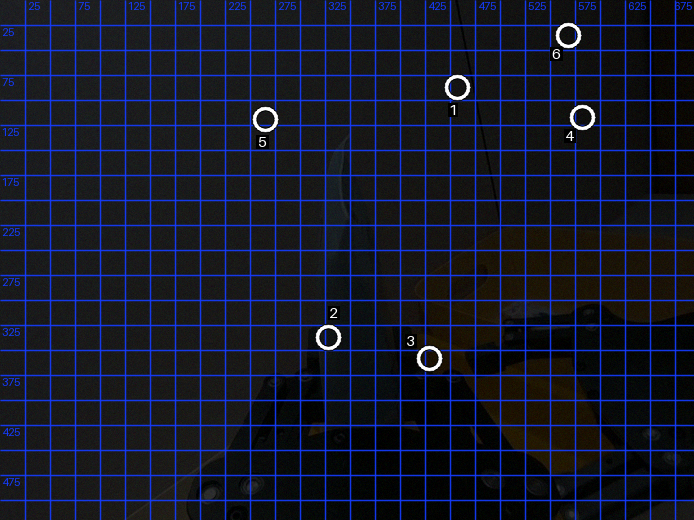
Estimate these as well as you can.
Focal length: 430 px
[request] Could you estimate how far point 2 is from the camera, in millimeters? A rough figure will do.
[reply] 131
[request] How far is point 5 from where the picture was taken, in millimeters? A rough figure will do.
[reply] 386
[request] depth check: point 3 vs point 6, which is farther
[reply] point 6
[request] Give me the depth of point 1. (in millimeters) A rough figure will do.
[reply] 509
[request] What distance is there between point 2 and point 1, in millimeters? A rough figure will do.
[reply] 465
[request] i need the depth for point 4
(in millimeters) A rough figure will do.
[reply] 666
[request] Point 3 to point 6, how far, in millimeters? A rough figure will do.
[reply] 511
